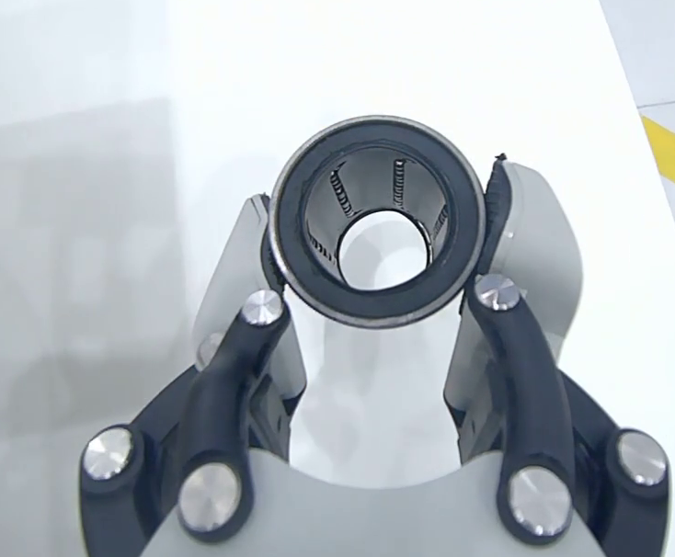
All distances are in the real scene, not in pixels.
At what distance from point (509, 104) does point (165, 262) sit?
0.629 ft

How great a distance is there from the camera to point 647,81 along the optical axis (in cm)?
79.5

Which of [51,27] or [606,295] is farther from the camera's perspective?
[51,27]

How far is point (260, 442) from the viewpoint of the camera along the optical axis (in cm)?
8.2

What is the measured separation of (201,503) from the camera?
0.065 metres

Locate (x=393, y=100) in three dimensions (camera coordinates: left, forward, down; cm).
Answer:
(-2.6, 22.1, -9.2)

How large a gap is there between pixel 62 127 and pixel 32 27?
0.072 meters

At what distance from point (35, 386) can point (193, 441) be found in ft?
0.640

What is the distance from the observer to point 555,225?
88 millimetres

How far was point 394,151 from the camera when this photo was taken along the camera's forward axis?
4.00 inches

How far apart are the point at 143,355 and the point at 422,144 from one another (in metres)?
0.178

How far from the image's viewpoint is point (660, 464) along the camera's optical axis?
6.9 cm

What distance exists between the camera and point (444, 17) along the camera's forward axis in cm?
22.2

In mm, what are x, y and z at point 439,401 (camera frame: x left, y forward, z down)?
(-44, 206, 56)

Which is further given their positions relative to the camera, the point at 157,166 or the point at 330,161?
the point at 157,166

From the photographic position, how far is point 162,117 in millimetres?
234

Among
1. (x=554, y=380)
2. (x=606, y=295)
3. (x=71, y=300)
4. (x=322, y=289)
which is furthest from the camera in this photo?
(x=71, y=300)
